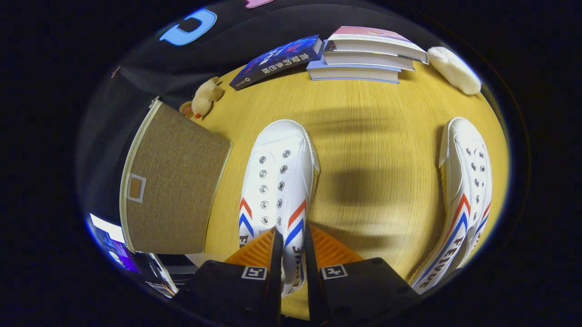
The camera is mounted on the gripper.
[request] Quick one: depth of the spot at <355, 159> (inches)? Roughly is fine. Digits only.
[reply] 6
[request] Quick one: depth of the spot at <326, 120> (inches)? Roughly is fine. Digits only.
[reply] 8
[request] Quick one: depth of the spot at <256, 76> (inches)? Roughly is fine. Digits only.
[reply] 12
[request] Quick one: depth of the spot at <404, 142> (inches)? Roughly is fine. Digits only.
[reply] 6
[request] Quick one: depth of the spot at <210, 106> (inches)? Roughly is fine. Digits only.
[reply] 15
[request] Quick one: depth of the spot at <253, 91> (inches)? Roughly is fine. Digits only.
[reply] 13
